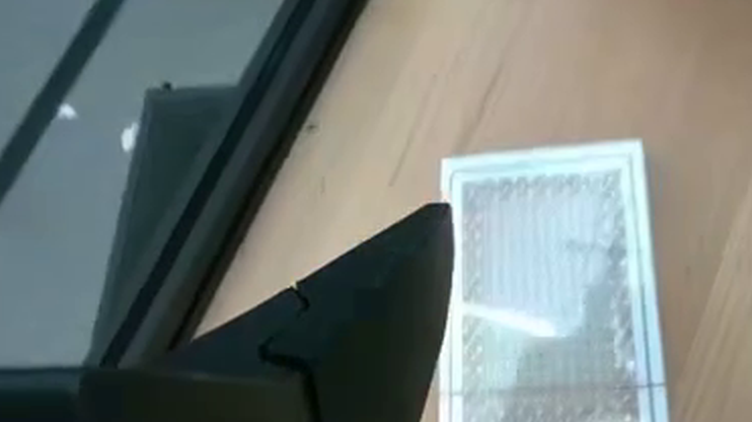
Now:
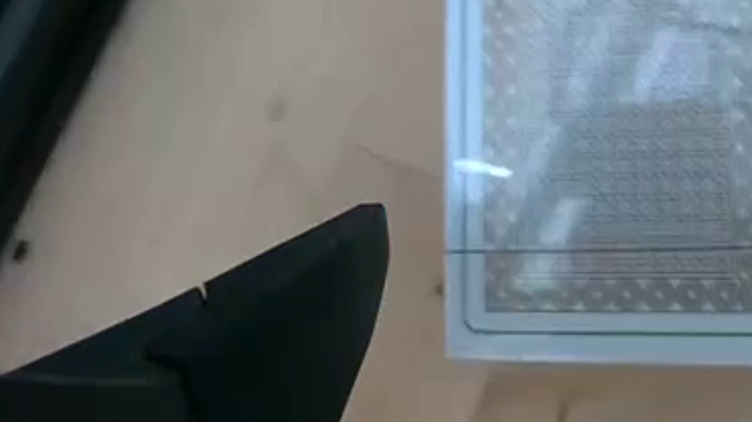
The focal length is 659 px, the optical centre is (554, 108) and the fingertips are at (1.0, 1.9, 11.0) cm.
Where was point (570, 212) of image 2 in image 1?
[515, 367]
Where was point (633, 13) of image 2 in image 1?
[548, 240]
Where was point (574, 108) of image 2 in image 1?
[515, 300]
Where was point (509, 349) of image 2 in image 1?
out of view
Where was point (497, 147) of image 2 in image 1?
[470, 326]
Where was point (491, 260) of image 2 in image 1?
[467, 398]
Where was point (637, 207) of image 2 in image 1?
[555, 363]
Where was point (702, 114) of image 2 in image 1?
[590, 302]
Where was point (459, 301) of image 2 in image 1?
out of view
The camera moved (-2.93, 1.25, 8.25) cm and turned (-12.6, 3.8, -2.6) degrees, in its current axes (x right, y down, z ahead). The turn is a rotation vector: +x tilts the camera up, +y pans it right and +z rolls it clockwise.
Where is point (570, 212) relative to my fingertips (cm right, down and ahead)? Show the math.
Match in image 1: (515, 367)
Lens distortion: small
Corrected for the turn = (515, 367) rotated by (12.6, -3.8, 2.6) degrees = (466, 209)
Disparity in x = 466 − 570 = -104 px
Pixels from centre = 466 − 554 = -88 px
Depth = (focal length × move right − pixels from centre × move ahead) ÷ disparity = (659 × (-2.93) − (-88) × 8.25) ÷ (-104) = (-1930.87 − (-726)) ÷ (-104) = -1204.87 ÷ (-104) = 11.6 cm
Right of the camera = (x − centre x) × depth ÷ focal length = (570 − 554) × 11.6 ÷ 659 = 0.3 cm
Down from the camera = (y − centre y) × depth ÷ focal length = (212 − 108) × 11.6 ÷ 659 = 1.8 cm
From the fingertips = (right, down, depth) − fingertips = (0.3, 1.8, 11.6) − (1.0, 1.9, 11.0) = (-0.7, -0.1, 0.6) cm
If I closed now, would that point be between the fingertips? maybe
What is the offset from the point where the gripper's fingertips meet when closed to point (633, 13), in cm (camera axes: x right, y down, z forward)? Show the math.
Match in image 1: (548, 240)
Lens distortion: small
Corrected for the turn = (548, 240) rotated by (12.6, -3.8, 2.6) degrees = (502, 92)
Disparity in x = 502 − 633 = -131 px
Pixels from centre = 502 − 554 = -52 px
Depth = (focal length × move right − pixels from centre × move ahead) ÷ disparity = (659 × (-2.93) − (-52) × 8.25) ÷ (-131) = (-1930.87 − (-429)) ÷ (-131) = -1501.87 ÷ (-131) = 11.5 cm
Right of the camera = (x − centre x) × depth ÷ focal length = (633 − 554) × 11.5 ÷ 659 = 1.4 cm
Down from the camera = (y − centre y) × depth ÷ focal length = (13 − 108) × 11.5 ÷ 659 = -1.7 cm
From the fingertips = (right, down, depth) − fingertips = (1.4, -1.7, 11.5) − (1.0, 1.9, 11.0) = (0.4, -3.6, 0.5) cm
If I closed now, would that point be between the fingertips? no
